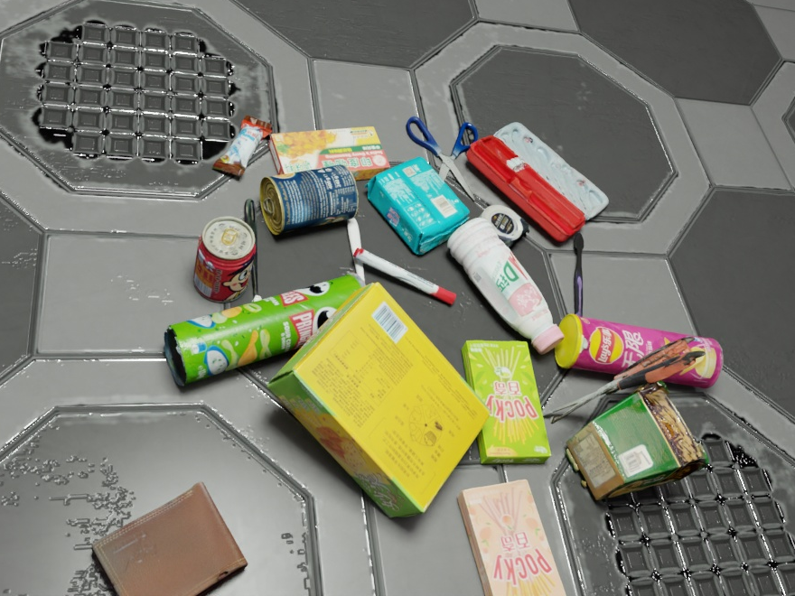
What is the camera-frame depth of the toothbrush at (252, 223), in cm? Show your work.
Edges: (247, 198), (257, 296)
Physical size across the view ≈ 12.3 cm
Size in the image = √((257 - 247)² + (296 - 198)²) = 99 px
Focal length ≈ 830 px
Distance = focal length × physical size / size in the image = 830 × 12.3 / 99 = 103.1 cm
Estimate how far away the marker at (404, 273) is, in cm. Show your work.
Edges: (354, 251), (455, 301)
Physical size across the view ≈ 14.7 cm
Size in the image = √((455 - 354)² + (301 - 251)²) = 113 px
Distance = focal length × physical size / size in the image = 830 × 14.7 / 113 = 108.0 cm
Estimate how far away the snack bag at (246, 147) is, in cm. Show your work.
Edges: (260, 120), (225, 174)
Physical size across the view ≈ 8.8 cm
Size in the image = √((260 - 225)² + (174 - 120)²) = 64 px
Distance = focal length × physical size / size in the image = 830 × 8.8 / 64 = 114.1 cm
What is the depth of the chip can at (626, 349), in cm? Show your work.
Edges: (561, 340), (722, 368)
Physical size across the view ≈ 21.6 cm
Size in the image = √((722 - 561)² + (368 - 340)²) = 163 px
Distance = focal length × physical size / size in the image = 830 × 21.6 / 163 = 110.0 cm
